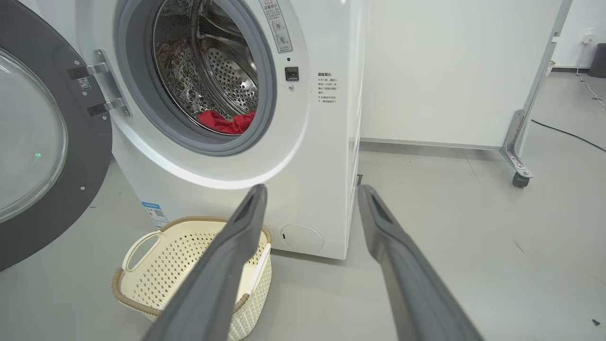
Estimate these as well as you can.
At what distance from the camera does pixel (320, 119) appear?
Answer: 38.7 cm
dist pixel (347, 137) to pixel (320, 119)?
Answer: 5.5 cm
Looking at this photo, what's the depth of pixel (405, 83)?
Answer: 85.3 cm
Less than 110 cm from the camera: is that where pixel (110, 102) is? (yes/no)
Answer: yes
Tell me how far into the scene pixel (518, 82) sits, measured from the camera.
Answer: 75.8 cm
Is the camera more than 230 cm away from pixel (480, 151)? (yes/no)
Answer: no
